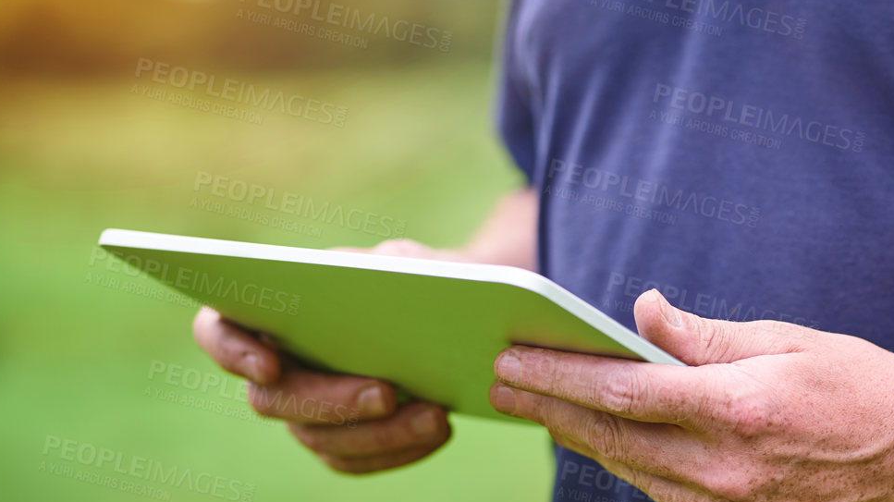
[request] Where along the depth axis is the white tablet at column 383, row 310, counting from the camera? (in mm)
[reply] 479 millimeters
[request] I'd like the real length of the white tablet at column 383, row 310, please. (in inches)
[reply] 9 inches
